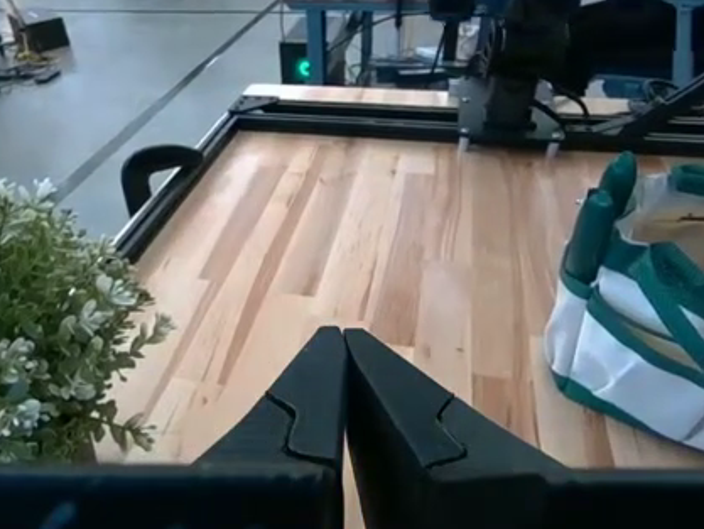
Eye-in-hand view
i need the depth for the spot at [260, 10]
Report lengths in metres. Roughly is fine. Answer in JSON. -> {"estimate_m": 4.44}
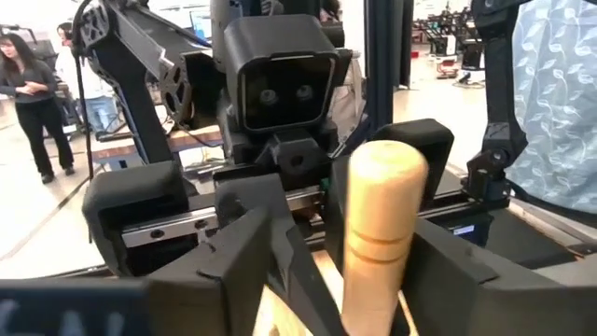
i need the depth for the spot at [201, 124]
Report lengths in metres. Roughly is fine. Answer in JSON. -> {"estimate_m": 0.26}
